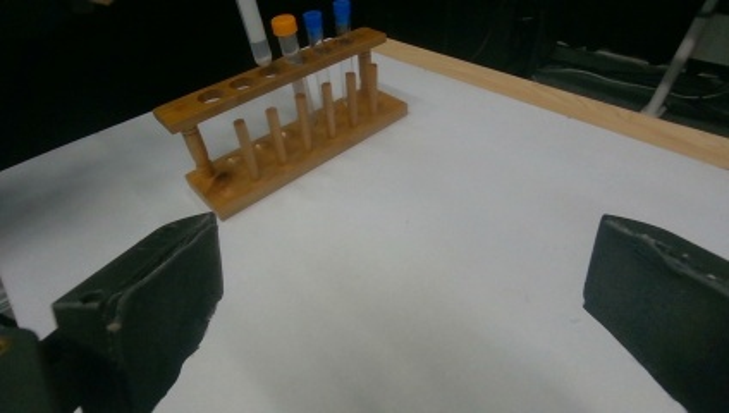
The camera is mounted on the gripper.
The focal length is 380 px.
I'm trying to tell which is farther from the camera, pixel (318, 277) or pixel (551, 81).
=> pixel (551, 81)
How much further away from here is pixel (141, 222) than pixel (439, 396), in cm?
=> 11 centimetres
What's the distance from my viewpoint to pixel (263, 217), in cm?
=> 33 centimetres
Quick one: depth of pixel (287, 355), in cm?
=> 24 centimetres
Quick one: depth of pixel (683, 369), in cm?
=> 6 centimetres
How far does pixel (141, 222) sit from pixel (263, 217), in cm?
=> 11 centimetres
